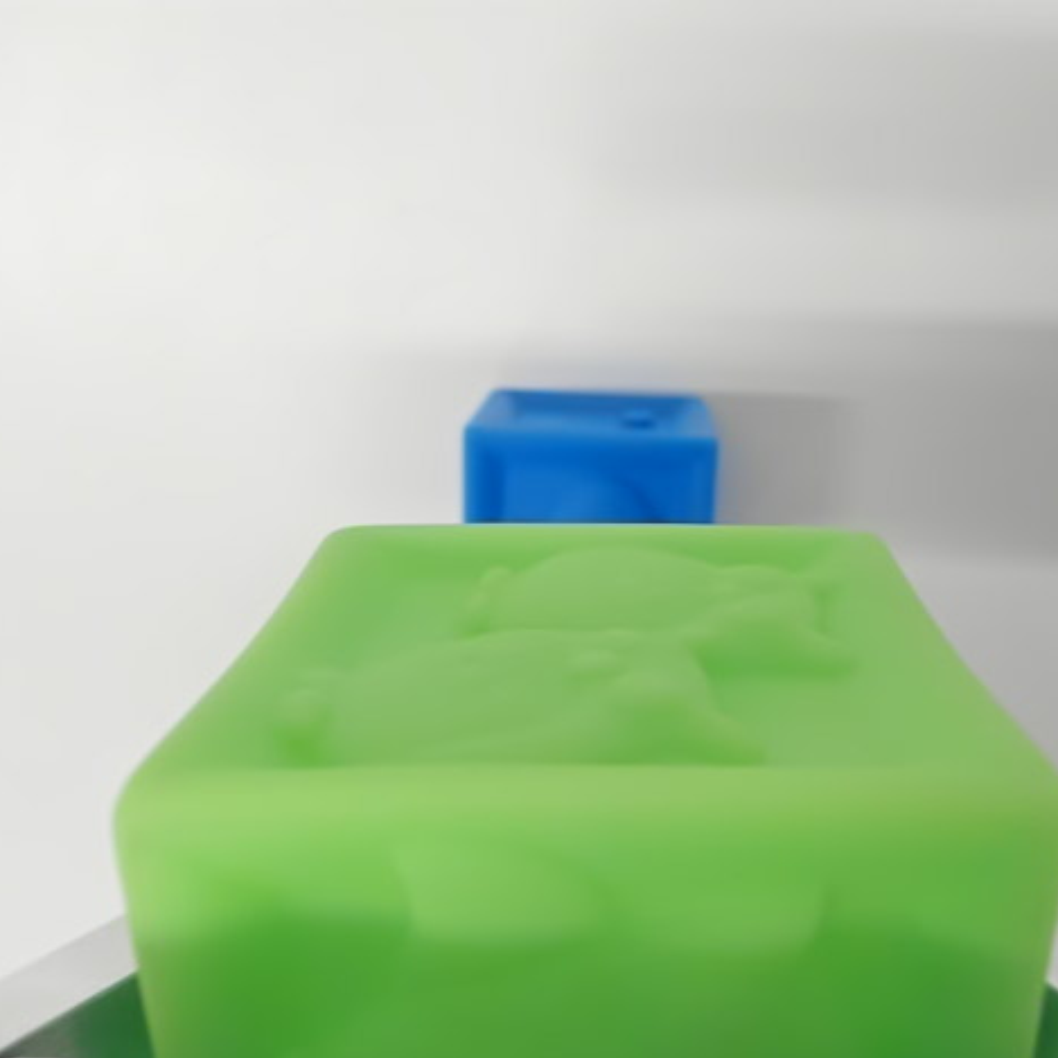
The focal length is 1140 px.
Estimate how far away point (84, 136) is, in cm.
27.2
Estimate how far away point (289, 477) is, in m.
0.293
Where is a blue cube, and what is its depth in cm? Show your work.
Location: (556, 456)
Endpoints: (465, 456), (716, 456)
Span in the image = 716 - 465 = 251 px
Actual span ≈ 5.3 cm
Depth = focal length × actual span / span in the image = 1140 × 5.3 / 251 = 24.1 cm
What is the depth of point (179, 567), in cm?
29.9
